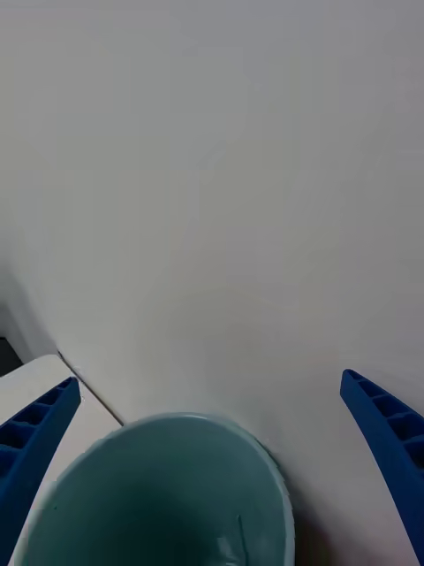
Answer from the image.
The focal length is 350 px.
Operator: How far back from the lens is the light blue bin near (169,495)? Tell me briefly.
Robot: 29.0 cm, roughly.
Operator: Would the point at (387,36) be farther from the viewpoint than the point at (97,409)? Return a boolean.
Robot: false
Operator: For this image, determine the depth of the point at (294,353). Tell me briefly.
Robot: Close to 17.8 cm.
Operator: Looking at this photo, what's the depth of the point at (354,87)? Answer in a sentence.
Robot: I'd say 10.8 cm.
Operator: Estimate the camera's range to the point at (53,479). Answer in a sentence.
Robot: It's about 49.8 cm away.
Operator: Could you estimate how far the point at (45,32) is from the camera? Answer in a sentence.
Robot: That's 23.5 cm.
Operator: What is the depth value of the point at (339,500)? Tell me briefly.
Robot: About 20.3 cm.
